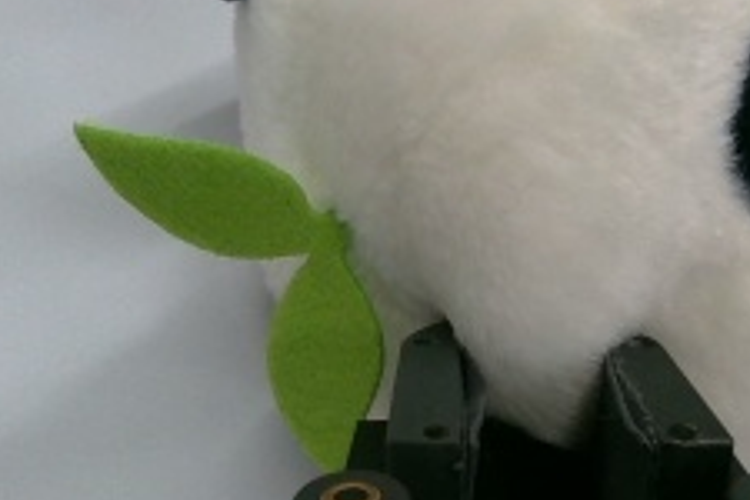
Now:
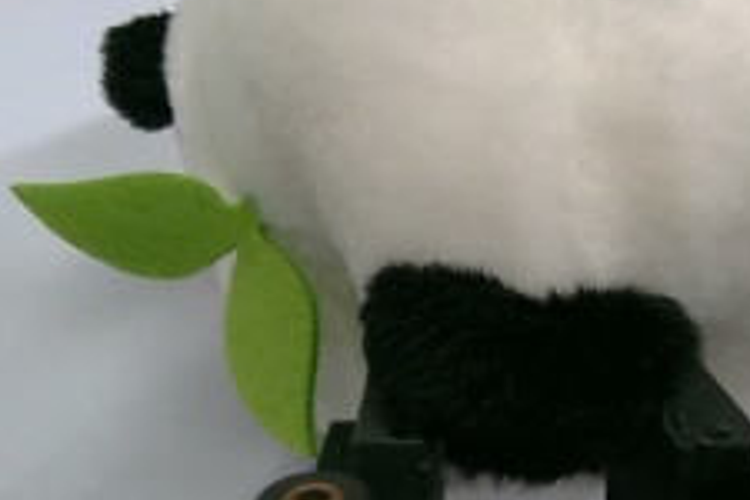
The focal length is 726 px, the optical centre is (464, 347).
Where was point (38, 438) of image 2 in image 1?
[50, 163]
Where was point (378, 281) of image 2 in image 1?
moved
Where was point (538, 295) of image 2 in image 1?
moved
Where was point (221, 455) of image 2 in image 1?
hidden
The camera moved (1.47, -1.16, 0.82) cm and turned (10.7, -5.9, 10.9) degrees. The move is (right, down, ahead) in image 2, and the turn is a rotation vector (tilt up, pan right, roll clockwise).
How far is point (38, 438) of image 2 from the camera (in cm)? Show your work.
Same point in image 1: (50, 163)
Lens distortion: small
Corrected for the turn = (50, 163) rotated by (-10.7, 5.9, -10.9) degrees = (138, 376)
Disparity in x = 138 - 38 = 100 px
Pixels from centre = 138 - 464 = -326 px
Depth = (focal length × move right - pixels from centre × move ahead) / disparity = (726 × 1.47 - (-326) × 0.82) / 100 = (1067.22 - (-267.32)) / 100 = 1334.54 / 100 = 13.3 cm
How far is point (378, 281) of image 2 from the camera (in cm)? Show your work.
Same point in image 1: it moved, so can't triangulate
Depth ≈ 10.7 cm
